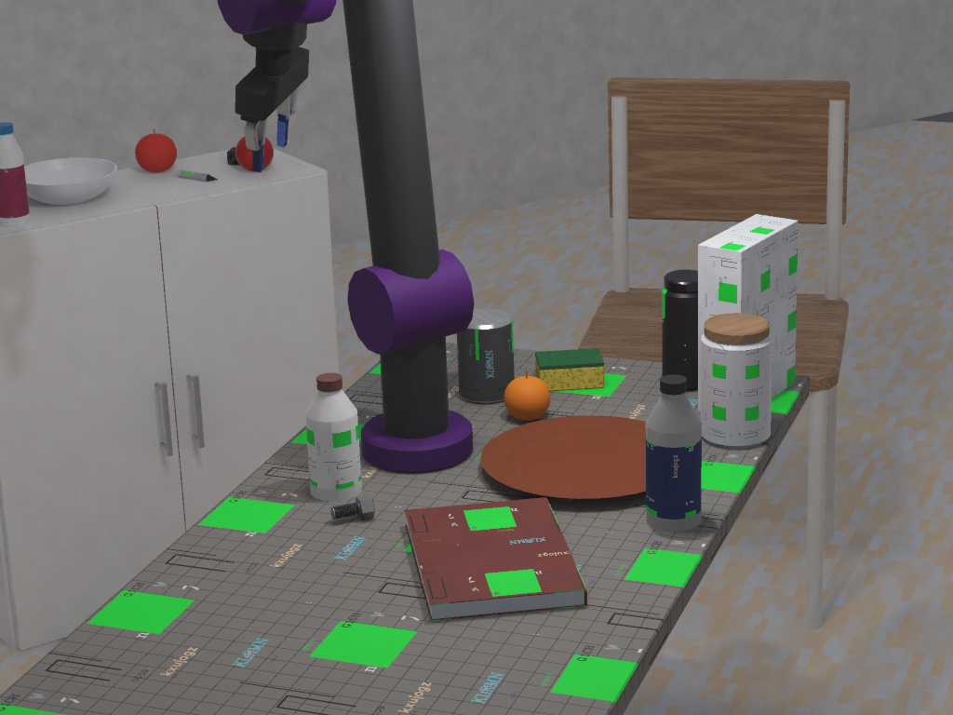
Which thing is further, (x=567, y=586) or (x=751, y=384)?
(x=751, y=384)

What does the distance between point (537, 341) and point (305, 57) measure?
2.305 m

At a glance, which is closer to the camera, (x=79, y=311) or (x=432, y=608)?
(x=432, y=608)

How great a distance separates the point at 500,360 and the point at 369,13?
0.537 meters

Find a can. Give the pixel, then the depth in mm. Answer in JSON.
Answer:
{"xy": [486, 357], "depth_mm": 2754}

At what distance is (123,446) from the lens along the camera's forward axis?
3606 millimetres

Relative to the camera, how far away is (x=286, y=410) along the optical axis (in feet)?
12.354

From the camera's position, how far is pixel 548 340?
4984mm

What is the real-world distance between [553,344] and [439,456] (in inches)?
94.68

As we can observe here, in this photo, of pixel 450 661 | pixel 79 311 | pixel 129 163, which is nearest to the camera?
pixel 450 661

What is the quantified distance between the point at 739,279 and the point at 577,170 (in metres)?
3.540

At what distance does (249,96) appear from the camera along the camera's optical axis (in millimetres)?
2649

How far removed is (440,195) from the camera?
232.68 inches

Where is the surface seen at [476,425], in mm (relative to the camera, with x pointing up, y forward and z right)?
(-87, 2712, -1)

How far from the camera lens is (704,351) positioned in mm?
2591

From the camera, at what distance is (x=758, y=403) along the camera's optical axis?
102.05 inches

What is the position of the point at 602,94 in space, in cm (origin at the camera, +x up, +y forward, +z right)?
(75.9, 612.2, 36.4)

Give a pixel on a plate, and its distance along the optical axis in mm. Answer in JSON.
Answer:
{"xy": [570, 457], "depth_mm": 2594}

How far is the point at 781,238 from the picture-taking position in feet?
8.881
